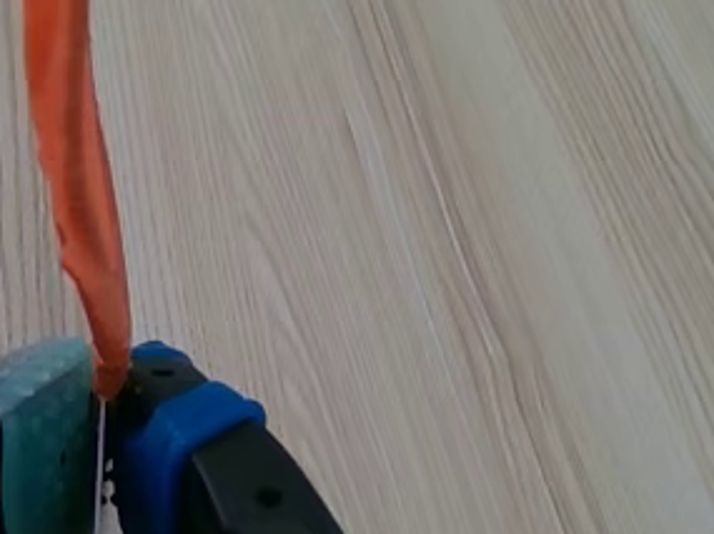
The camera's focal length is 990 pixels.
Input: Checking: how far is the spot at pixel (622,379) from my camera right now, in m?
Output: Roughly 0.466 m from the viewpoint.
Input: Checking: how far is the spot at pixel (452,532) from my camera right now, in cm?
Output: I'd say 41.0 cm.
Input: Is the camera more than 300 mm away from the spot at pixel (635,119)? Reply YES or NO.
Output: YES
